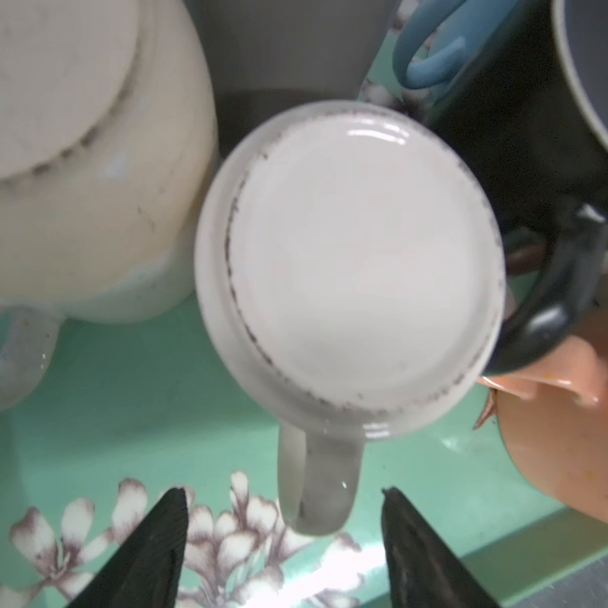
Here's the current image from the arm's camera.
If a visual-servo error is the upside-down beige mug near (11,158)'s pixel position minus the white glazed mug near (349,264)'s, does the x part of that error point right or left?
left
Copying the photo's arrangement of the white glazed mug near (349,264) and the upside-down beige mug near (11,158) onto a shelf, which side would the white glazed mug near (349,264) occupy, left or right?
right
